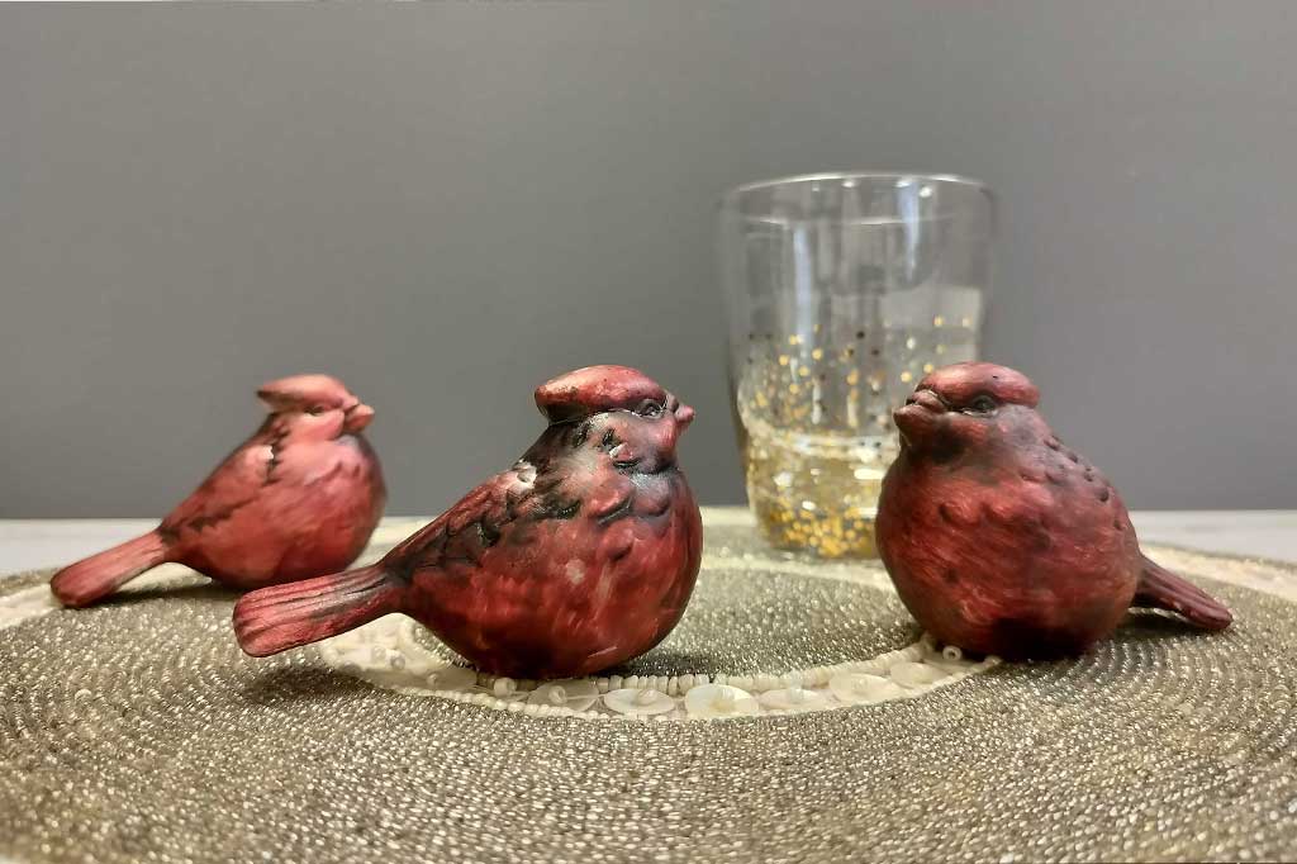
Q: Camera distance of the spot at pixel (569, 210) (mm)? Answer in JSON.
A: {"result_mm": 501}
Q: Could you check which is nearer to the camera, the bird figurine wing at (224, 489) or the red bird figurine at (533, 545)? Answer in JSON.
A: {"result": "red bird figurine"}
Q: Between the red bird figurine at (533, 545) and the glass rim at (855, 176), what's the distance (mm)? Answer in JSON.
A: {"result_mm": 189}
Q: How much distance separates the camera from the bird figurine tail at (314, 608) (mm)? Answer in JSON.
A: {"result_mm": 293}
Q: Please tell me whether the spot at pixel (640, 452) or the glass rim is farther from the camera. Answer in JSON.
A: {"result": "glass rim"}
